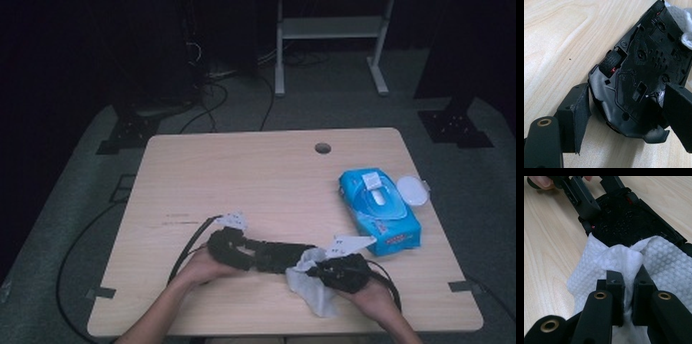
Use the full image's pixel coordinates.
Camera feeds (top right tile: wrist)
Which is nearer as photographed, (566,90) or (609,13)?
(566,90)

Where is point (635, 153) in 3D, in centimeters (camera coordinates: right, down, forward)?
(2.0, 5.1, 10.9)

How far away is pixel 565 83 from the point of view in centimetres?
12.2

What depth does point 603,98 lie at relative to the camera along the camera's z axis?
8.5 centimetres

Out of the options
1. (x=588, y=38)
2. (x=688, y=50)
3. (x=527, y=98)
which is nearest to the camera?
(x=527, y=98)

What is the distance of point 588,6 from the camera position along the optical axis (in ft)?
0.602

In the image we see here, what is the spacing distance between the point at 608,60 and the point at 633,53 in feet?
0.060

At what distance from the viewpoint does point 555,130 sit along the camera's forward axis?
0.059 metres

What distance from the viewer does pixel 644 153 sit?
0.111 metres

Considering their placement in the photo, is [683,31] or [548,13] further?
[548,13]

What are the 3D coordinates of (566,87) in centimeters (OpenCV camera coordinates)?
(-3.3, 0.3, 12.0)

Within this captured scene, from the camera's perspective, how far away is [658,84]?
0.099 m

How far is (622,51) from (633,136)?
52 mm

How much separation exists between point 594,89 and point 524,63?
70mm

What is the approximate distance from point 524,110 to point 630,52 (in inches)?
3.16

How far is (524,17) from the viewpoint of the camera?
0.476ft

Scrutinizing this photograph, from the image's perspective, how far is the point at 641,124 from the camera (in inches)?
3.46
